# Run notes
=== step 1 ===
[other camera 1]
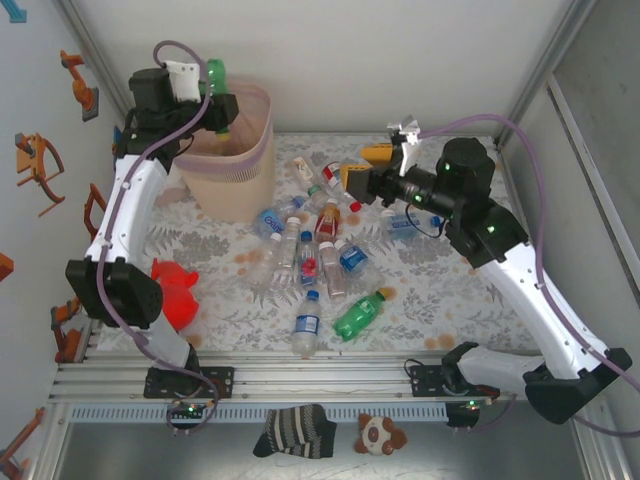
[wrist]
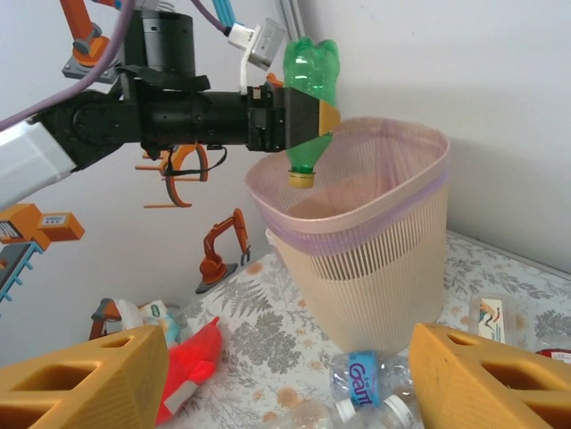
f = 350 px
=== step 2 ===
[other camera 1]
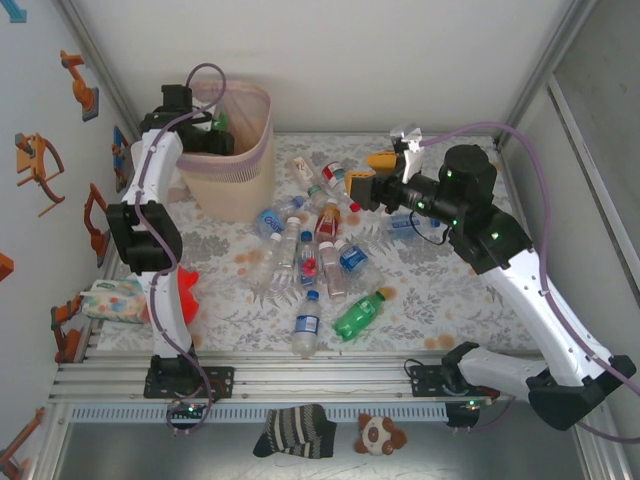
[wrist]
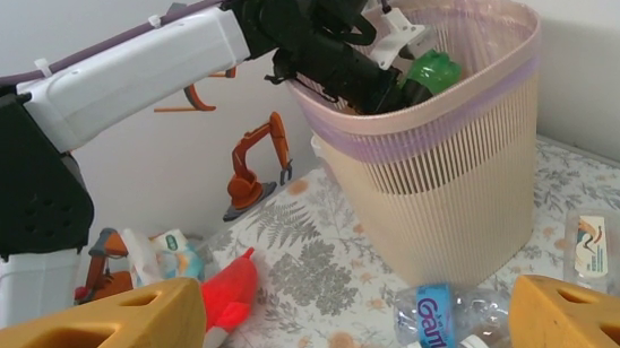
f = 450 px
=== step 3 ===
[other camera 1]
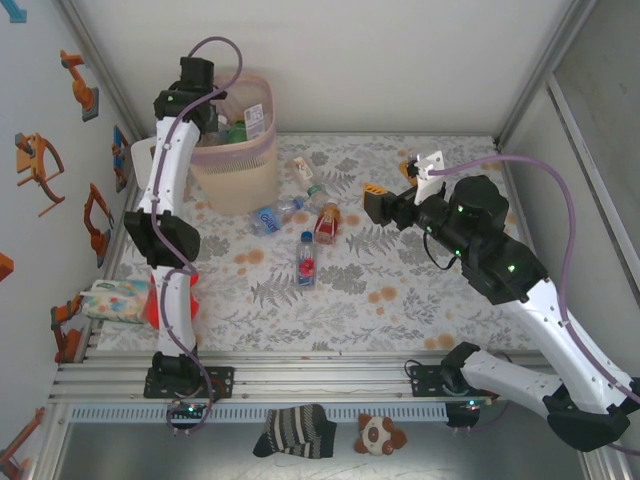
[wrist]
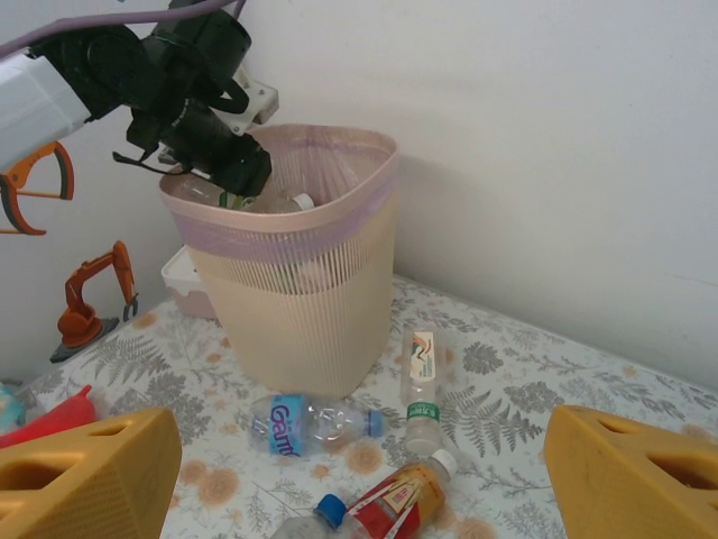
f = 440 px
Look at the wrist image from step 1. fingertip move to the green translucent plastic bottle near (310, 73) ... Right 2 cm, up 4 cm, forward 32 cm.
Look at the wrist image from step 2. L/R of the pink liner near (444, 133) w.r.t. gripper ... Right.
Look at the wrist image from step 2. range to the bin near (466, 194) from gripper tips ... 38 cm.
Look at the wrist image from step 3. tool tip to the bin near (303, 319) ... 40 cm.
